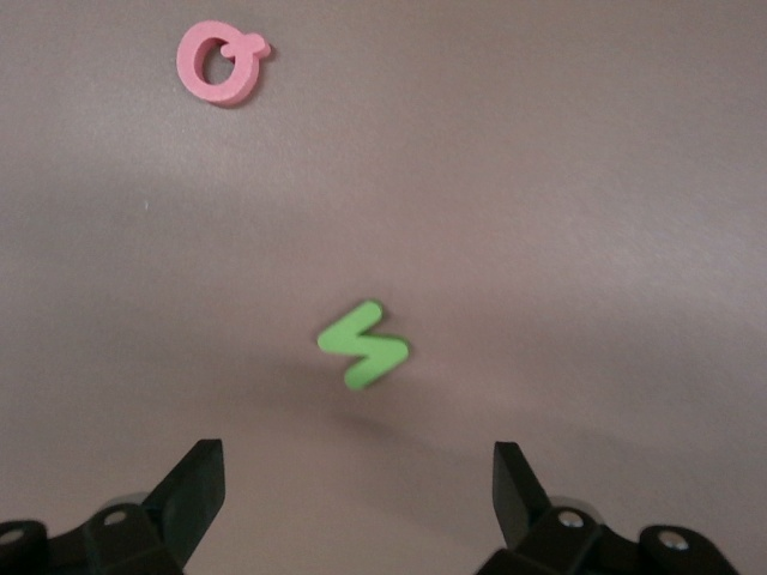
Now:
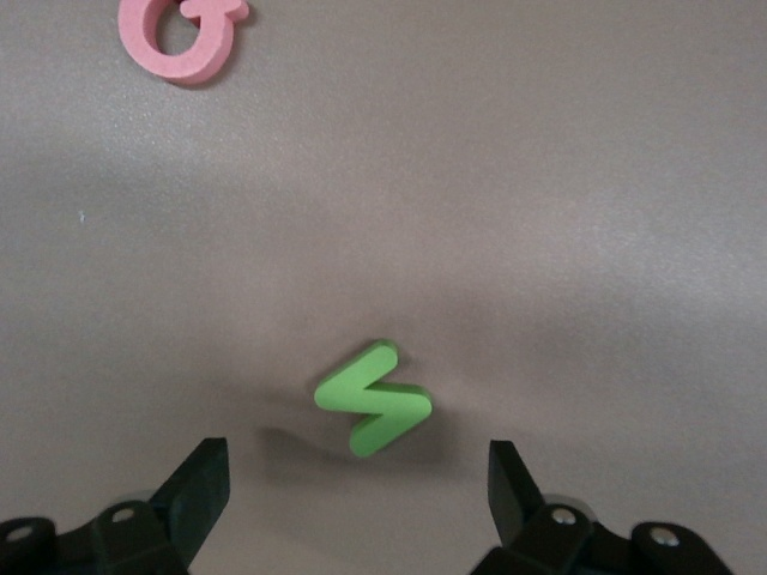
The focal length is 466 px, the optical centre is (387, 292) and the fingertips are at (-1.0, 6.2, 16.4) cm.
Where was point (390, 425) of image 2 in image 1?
[374, 364]
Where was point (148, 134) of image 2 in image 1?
[195, 143]
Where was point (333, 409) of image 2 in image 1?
[331, 350]
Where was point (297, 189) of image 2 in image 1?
[306, 183]
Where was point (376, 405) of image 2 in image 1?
[364, 348]
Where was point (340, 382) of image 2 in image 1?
[337, 331]
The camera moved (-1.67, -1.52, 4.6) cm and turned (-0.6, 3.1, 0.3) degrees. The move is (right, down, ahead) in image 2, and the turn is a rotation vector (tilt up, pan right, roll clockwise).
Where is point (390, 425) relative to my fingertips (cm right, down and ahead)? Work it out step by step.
Same point in image 1: (374, 364)
Lens distortion: small
Without the rotation = (374, 364) rotated by (0.6, -3.1, -0.3) degrees = (349, 359)
Shift in y = 359 - 425 = -66 px
Pixels from centre = 359 - 292 = 67 px
Depth = (focal length * move down - pixels from centre * move ahead) / shift = (466 * (-1.52) - 67 * 4.6) / (-66) = (-708.32 - 308.2) / (-66) = -1016.52 / (-66) = 15.4 cm
Right of the camera = (x - centre x) * depth / focal length = (390 - 387) * 15.4 / 466 = 0.1 cm
Down from the camera = (y - centre y) * depth / focal length = (425 - 292) * 15.4 / 466 = 4.4 cm
Offset = (right, down, depth) - fingertips = (0.1, 4.4, 15.4) - (-1.0, 6.2, 16.4) = (1.1, -1.8, -1.0) cm
Would the fingertips close on that exact spot? no
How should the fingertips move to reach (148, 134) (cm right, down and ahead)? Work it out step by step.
Same point in image 1: (195, 143)
Lens distortion: small, but the point shifts too little to triangulate reliably
Depth by eye ~ 15.3 cm
Right of the camera = (x - centre x) * depth / focal length = (148 - 387) * 15.3 / 466 = -7.8 cm
Down from the camera = (y - centre y) * depth / focal length = (134 - 292) * 15.3 / 466 = -5.2 cm
Offset = (right, down, depth) - fingertips = (-7.8, -5.2, 15.3) - (-1.0, 6.2, 16.4) = (-6.8, -11.4, -1.1) cm
Would the fingertips close on that exact spot? no
